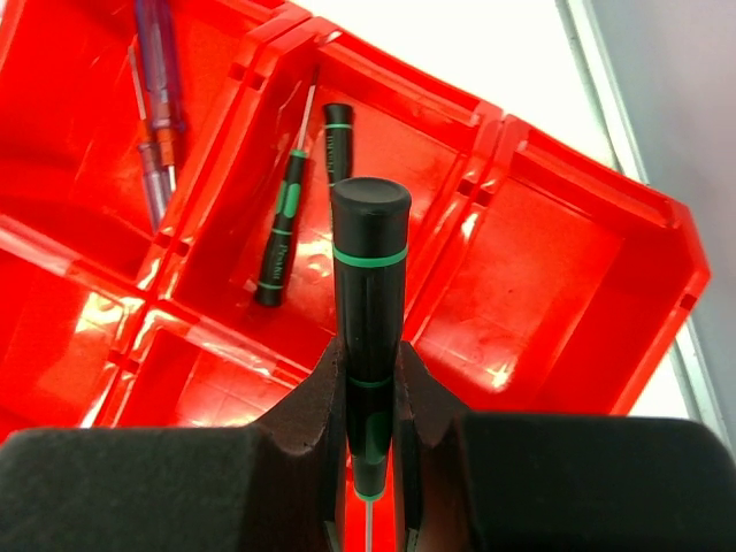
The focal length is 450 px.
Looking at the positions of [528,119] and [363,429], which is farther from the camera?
[528,119]

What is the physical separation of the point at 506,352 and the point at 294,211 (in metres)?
0.16

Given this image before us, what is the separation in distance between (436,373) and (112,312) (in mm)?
220

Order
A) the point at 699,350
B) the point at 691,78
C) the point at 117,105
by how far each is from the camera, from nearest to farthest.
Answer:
the point at 691,78
the point at 117,105
the point at 699,350

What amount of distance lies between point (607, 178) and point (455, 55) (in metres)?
0.12

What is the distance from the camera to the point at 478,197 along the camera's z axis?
0.21 metres

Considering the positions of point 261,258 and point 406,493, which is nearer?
point 406,493

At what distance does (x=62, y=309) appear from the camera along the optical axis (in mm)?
301

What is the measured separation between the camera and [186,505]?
0.101ft

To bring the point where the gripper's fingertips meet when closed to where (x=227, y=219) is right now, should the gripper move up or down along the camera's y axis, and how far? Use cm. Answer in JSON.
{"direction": "up", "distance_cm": 5.5}

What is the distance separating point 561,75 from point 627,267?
127 mm

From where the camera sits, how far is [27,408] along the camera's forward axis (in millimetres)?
310

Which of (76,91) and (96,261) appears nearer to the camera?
(96,261)

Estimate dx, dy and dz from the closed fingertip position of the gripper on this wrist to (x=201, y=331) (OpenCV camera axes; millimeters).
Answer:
(-82, 2, 71)

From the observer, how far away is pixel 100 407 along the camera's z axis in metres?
0.23

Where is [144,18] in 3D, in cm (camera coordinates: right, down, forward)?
(-13.7, -15.6, 26.8)

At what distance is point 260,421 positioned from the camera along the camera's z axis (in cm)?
8.3

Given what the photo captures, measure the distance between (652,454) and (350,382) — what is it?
0.10m

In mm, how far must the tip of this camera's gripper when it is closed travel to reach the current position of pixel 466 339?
162

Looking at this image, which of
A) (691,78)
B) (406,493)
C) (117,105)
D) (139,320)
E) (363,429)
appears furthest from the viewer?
(117,105)

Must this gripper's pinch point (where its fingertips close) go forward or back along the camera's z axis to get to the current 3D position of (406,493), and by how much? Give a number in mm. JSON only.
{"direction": "back", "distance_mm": 81}

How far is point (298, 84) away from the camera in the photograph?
246 mm

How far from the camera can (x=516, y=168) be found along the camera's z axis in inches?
10.43

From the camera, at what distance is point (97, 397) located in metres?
0.23

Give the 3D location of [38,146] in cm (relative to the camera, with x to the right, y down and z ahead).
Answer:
(-19.1, -7.5, 25.4)

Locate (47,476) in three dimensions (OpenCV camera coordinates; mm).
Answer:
(-23, 14, 32)

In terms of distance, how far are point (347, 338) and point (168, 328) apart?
0.14m
